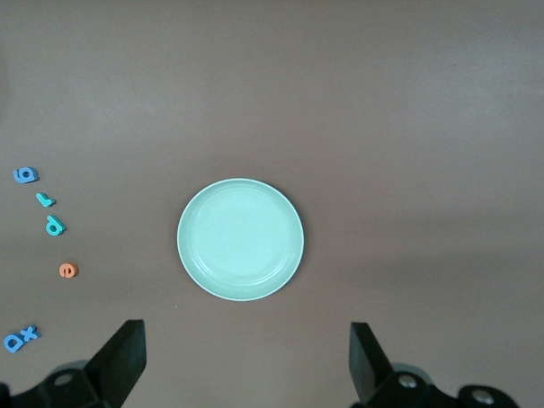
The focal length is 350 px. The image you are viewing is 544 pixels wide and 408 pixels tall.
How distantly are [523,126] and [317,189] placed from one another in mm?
328

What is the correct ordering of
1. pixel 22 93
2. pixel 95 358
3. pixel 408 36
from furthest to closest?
1. pixel 22 93
2. pixel 408 36
3. pixel 95 358

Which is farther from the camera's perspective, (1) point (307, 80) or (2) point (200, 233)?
(2) point (200, 233)

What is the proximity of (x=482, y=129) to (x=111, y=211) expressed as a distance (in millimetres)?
601

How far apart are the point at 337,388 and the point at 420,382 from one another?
22.68 inches

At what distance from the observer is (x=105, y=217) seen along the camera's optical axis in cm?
57.3

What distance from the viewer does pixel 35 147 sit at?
1.828ft

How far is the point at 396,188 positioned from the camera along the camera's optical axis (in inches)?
21.53

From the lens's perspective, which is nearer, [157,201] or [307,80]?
[307,80]

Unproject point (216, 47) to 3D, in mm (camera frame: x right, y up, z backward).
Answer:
(-84, 237, -522)

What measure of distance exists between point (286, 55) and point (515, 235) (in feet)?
1.51

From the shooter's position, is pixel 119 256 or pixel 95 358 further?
pixel 119 256

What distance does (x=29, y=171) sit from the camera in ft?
1.82

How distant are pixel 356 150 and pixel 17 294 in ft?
2.05

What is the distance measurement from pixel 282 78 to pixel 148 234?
1.079 ft

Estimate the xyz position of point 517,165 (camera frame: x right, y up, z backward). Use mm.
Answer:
(382, 60, -535)

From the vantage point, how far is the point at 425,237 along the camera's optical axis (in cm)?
55.8

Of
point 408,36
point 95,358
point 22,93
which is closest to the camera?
point 95,358

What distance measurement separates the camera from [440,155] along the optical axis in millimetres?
537

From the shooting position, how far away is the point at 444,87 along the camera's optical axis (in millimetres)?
520

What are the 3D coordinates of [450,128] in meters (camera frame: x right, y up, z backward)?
(0.275, 0.117, -0.529)

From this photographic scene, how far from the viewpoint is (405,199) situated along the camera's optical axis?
0.55 meters

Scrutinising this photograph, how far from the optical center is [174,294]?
0.59 meters
